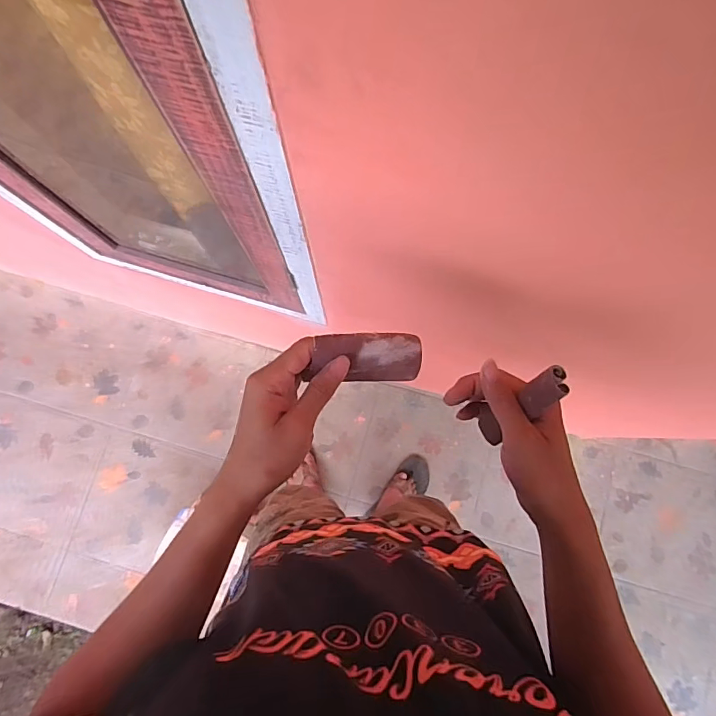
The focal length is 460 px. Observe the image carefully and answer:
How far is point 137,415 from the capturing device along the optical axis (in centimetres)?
156.9

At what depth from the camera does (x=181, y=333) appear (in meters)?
1.627

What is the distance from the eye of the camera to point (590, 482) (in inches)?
59.93

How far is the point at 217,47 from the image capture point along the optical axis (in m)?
0.290

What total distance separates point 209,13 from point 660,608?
1919 mm

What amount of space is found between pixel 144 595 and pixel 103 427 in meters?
1.395

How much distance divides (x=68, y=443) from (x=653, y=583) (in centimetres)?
199.1

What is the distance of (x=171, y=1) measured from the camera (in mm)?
264

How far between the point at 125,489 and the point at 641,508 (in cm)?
172.9

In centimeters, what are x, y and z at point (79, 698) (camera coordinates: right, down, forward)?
(-19.0, 23.2, 31.5)

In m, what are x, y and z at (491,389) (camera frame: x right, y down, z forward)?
(0.105, 0.025, 0.363)

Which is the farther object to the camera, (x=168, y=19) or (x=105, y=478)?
(x=105, y=478)

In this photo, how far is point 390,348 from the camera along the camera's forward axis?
0.386 meters

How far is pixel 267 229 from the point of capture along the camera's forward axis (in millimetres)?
560

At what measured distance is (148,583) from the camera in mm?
350

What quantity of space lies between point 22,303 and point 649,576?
231.1 cm

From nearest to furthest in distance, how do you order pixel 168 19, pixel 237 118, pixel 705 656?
1. pixel 168 19
2. pixel 237 118
3. pixel 705 656

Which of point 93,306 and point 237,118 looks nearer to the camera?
point 237,118

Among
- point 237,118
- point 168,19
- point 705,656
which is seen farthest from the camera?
point 705,656

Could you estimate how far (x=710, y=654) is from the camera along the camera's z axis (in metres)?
1.492

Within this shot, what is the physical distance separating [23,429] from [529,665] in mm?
1772

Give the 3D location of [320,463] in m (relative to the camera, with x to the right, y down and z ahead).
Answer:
(-0.125, 0.350, 1.525)
